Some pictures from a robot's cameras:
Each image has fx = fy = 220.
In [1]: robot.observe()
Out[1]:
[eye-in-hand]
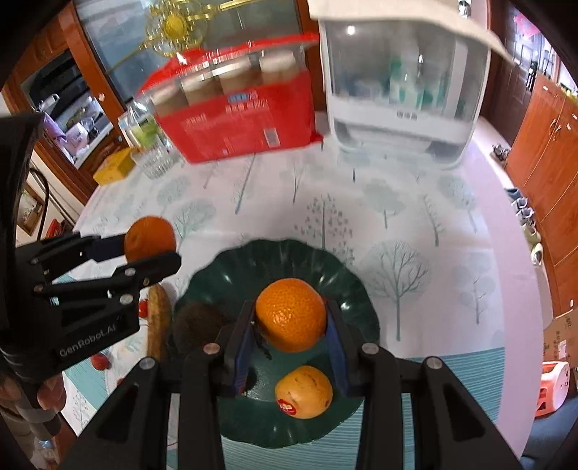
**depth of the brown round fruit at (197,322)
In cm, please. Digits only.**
20.1

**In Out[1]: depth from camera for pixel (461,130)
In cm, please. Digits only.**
22.5

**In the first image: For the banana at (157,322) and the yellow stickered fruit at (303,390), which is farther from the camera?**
banana

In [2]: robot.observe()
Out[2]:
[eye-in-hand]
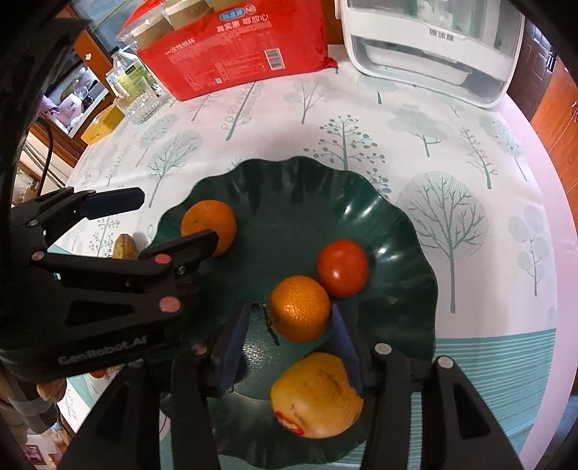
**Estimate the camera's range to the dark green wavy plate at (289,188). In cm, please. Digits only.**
17.3

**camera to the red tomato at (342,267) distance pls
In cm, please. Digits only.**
13.1

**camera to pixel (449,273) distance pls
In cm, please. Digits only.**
14.0

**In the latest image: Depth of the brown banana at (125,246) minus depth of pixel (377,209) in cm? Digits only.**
4.1

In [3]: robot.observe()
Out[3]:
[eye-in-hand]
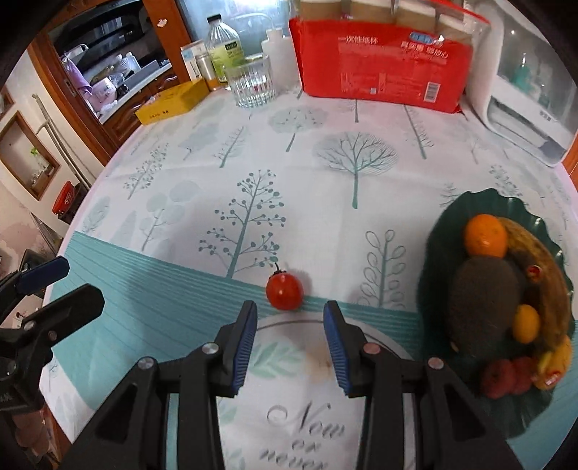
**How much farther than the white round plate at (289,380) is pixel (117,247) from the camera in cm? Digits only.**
9.0

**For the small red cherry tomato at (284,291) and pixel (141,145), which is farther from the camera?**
pixel (141,145)

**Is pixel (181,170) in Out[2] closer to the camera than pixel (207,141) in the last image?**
yes

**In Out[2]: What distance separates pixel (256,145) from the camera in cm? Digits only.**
22.1

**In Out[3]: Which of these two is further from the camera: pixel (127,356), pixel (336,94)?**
pixel (336,94)

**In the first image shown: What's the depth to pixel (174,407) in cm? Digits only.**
16.0

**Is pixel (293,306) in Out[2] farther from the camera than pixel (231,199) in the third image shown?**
no

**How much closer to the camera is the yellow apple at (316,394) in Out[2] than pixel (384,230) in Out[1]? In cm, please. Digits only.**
19.1

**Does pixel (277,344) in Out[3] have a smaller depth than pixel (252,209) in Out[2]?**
yes

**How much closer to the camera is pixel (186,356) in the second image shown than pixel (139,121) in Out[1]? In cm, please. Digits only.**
35.4

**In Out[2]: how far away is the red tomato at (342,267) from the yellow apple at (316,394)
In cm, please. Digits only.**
7.5

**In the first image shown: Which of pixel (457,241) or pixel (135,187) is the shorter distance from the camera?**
pixel (457,241)

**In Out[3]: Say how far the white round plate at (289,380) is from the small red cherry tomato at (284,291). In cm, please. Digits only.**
6.7

